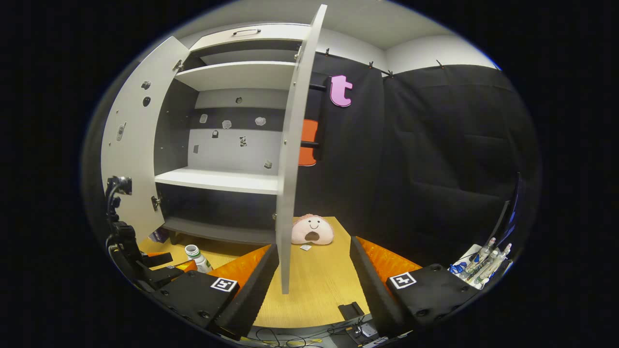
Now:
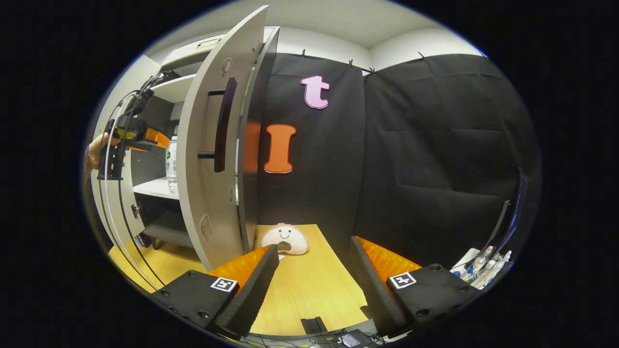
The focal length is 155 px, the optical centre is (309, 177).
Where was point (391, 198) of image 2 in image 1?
[405, 194]
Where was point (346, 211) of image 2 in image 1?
[362, 205]
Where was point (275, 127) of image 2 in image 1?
hidden
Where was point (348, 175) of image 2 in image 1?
[367, 171]
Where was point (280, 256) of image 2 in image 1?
[307, 247]
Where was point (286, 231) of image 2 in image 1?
[315, 221]
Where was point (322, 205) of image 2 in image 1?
[341, 198]
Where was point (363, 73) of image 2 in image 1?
[382, 75]
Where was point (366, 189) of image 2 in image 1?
[382, 185]
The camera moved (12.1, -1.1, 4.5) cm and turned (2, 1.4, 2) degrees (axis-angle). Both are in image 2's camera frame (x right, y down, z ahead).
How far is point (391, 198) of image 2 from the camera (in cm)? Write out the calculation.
Same point in image 1: (405, 194)
Lens distortion: too large to triangulate
Estimated depth ≈ 85.7 cm
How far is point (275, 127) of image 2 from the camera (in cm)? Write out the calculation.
Same point in image 1: hidden, so can't triangulate
Estimated depth ≈ 85.3 cm
